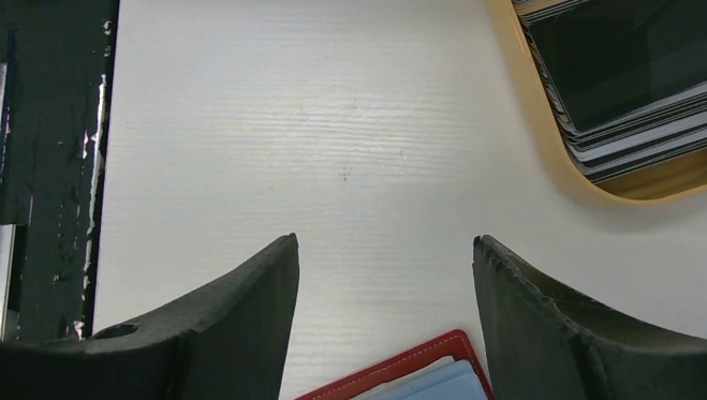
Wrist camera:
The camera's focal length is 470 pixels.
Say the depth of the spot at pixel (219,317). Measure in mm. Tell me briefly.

The spot at pixel (219,317) is at a depth of 85 mm.

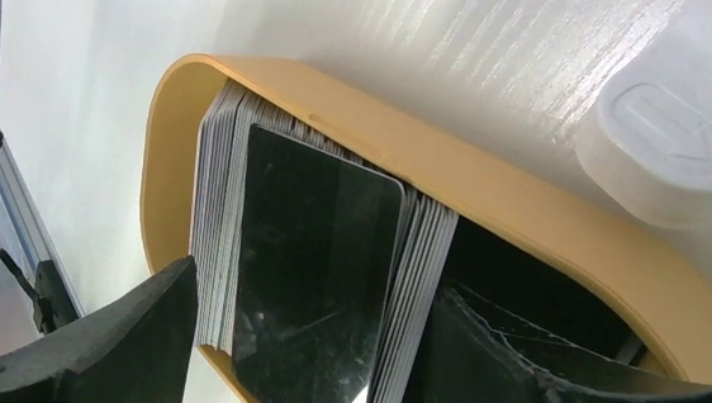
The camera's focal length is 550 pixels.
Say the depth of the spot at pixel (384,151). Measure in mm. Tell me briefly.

The spot at pixel (384,151) is at a depth of 117 mm.

